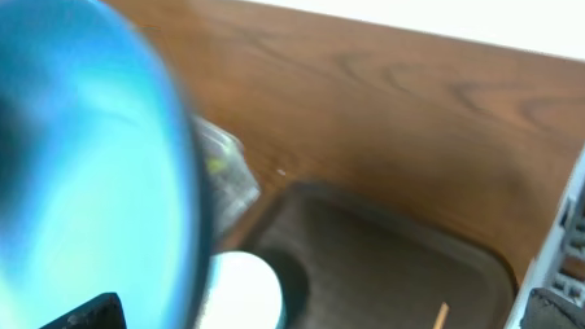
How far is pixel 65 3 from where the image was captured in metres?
0.181

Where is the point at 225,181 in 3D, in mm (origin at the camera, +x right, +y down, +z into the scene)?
(-79, 21, 506)

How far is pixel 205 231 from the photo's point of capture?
0.434ft

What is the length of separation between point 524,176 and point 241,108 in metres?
0.423

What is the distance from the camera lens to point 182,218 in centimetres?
13.0

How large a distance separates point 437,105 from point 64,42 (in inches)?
18.37

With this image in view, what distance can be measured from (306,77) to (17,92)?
493mm

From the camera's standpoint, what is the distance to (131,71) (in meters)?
0.184

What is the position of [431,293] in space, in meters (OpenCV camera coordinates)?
(0.142, 0.131, 0.416)

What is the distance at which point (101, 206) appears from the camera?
20.9 centimetres

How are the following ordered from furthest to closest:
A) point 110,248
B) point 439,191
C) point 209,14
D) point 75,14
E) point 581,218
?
point 209,14 > point 439,191 > point 581,218 > point 110,248 > point 75,14

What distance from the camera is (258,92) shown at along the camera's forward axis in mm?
693

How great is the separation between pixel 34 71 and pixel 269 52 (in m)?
0.558

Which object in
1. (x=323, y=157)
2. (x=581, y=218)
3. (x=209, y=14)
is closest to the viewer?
(x=581, y=218)

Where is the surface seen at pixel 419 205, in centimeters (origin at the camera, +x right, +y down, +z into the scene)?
(14.9, 4.8, 48.2)

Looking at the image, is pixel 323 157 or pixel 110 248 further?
pixel 323 157

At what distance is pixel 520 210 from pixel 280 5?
0.587 m

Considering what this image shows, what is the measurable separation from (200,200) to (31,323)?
15.4 centimetres

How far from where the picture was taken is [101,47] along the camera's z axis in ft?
0.623

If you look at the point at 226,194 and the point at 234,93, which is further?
the point at 234,93

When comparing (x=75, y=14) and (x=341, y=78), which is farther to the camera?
(x=341, y=78)

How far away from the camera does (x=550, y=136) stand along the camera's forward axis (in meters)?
0.474

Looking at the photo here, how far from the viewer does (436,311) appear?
40.5cm
